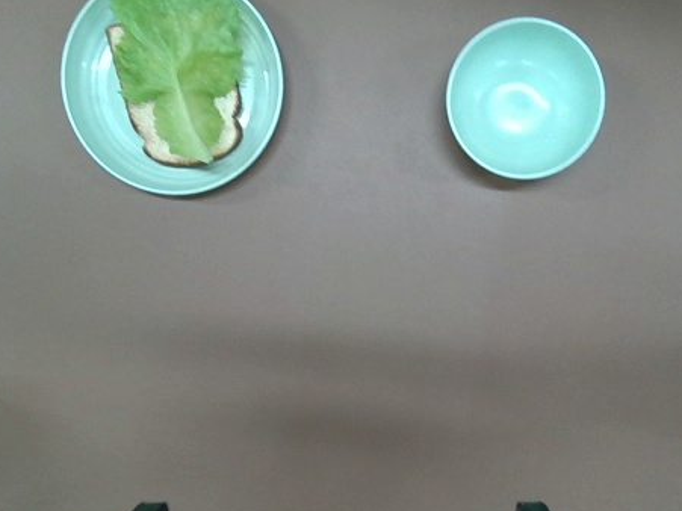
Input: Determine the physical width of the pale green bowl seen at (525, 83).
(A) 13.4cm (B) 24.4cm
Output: (A) 13.4cm
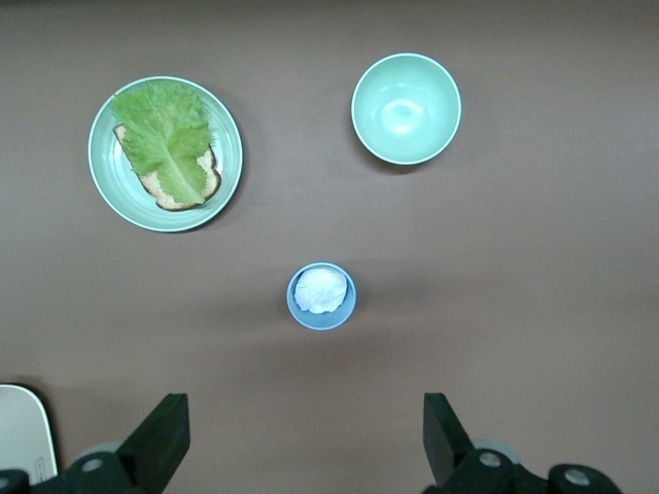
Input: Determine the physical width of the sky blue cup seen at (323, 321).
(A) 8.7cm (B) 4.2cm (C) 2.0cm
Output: (A) 8.7cm
